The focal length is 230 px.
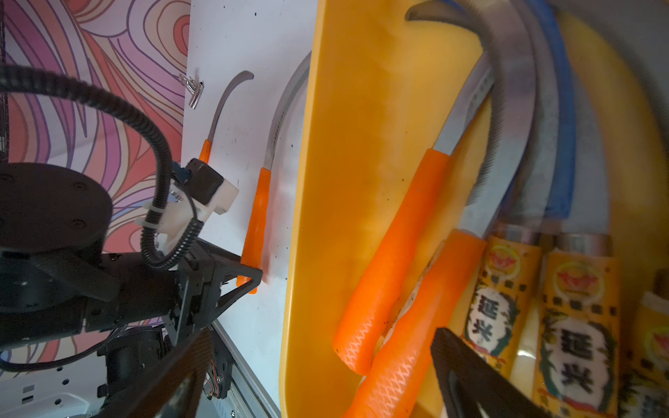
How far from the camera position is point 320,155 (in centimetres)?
14.9

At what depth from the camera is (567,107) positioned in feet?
0.348

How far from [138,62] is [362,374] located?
2.337ft

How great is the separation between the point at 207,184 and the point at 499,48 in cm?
23.0

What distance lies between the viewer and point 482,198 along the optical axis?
11.8cm

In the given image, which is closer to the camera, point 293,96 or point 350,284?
point 350,284

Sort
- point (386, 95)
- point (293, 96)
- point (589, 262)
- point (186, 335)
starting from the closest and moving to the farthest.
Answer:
point (589, 262) < point (386, 95) < point (186, 335) < point (293, 96)

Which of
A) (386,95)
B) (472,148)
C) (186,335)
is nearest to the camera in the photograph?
(472,148)

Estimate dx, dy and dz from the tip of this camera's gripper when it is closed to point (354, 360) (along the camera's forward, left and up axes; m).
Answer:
(0.065, -0.020, -0.047)

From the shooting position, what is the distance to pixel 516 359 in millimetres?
114

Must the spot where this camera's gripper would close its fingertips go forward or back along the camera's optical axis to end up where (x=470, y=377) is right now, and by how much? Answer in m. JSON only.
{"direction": "back", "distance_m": 0.024}

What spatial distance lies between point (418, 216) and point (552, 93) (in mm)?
82

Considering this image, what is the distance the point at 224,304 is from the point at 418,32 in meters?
0.287

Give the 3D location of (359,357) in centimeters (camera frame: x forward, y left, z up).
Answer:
(16.0, -2.4, -9.5)

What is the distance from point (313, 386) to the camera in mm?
167

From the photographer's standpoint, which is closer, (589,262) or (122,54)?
(589,262)

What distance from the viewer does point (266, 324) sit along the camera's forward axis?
30.6 centimetres

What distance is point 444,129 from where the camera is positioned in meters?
0.143

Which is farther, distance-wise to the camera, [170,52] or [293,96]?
[170,52]

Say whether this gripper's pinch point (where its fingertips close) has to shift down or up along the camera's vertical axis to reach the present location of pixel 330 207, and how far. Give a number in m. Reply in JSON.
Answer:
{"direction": "up", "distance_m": 0.052}

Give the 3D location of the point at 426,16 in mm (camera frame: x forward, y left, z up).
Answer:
(156, -69, 120)

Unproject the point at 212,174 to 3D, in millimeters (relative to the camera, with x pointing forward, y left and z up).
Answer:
(221, 105, 30)

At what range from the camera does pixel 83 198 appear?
0.142 m

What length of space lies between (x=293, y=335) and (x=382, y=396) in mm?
62

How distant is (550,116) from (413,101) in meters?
0.077

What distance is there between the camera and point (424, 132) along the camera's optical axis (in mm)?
161

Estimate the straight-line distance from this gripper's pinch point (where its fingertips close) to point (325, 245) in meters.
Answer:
0.072
